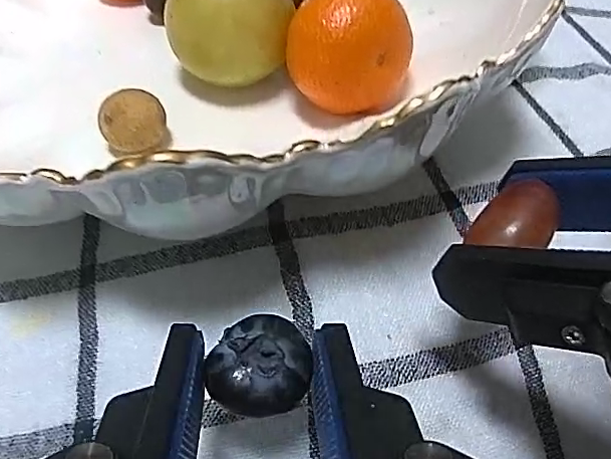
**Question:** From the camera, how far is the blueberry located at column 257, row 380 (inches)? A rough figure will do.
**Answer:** Around 4 inches.

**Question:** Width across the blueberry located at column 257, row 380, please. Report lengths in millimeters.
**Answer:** roughly 20 millimeters

